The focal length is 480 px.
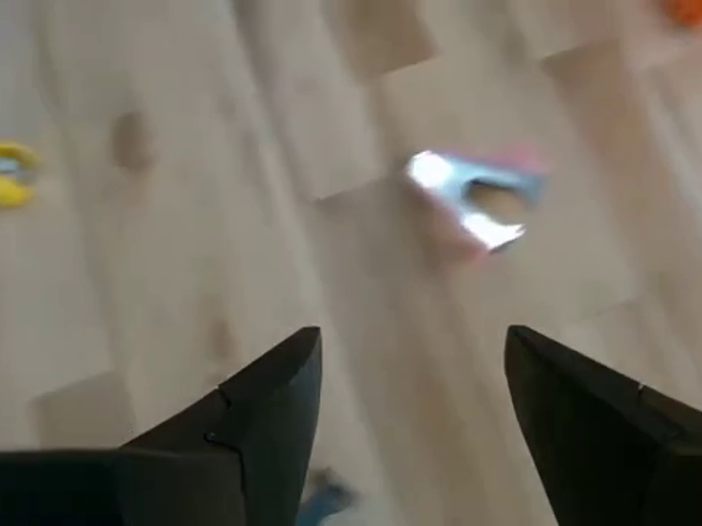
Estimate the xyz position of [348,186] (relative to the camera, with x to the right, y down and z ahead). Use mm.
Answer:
(-1, -35, 214)

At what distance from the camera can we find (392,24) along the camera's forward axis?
23.0 cm

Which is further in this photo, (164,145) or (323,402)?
(164,145)

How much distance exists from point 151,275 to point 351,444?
0.113 m

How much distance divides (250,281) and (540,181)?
0.442 ft

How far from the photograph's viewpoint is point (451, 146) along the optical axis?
0.702 ft

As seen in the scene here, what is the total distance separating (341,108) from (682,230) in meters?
0.160

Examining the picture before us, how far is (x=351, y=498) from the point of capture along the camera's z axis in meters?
0.187

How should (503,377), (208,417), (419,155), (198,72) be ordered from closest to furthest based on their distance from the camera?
(208,417) < (503,377) < (419,155) < (198,72)

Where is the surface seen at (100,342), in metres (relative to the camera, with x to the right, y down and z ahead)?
(-0.108, 0.034, 0.209)

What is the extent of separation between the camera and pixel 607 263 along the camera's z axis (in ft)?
0.645

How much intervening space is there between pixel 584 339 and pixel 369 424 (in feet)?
0.312

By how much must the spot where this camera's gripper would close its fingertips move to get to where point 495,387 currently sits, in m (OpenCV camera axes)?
(0.043, 0.032, 0.082)

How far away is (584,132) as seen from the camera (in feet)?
0.688

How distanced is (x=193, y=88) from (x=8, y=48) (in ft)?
0.329

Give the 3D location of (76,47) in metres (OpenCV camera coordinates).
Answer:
(-0.137, -0.108, 0.242)

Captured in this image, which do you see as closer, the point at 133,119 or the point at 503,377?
the point at 503,377

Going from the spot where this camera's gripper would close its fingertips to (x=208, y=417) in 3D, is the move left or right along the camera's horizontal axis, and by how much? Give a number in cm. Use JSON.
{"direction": "left", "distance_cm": 3.6}

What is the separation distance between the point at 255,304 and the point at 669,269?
0.581 ft

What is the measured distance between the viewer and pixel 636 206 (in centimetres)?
20.0

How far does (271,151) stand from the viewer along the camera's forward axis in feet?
0.725

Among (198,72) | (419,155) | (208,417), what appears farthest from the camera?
(198,72)

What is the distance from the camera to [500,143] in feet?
0.695

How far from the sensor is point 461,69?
0.727ft

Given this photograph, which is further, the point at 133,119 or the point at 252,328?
the point at 133,119

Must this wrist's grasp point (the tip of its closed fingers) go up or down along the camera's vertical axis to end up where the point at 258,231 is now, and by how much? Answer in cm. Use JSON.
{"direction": "up", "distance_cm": 3.3}

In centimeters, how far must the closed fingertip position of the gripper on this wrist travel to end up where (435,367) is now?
9.1
